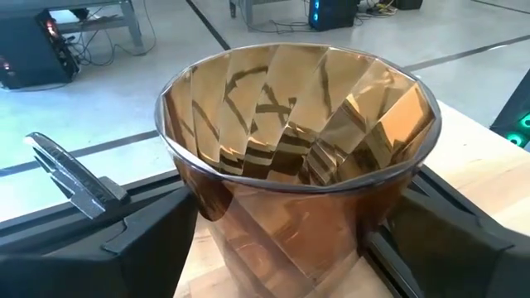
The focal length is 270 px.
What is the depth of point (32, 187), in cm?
136.2
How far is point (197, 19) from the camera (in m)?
3.429
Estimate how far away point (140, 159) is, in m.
1.539
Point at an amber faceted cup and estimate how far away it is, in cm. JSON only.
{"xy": [299, 124], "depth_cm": 15.3}
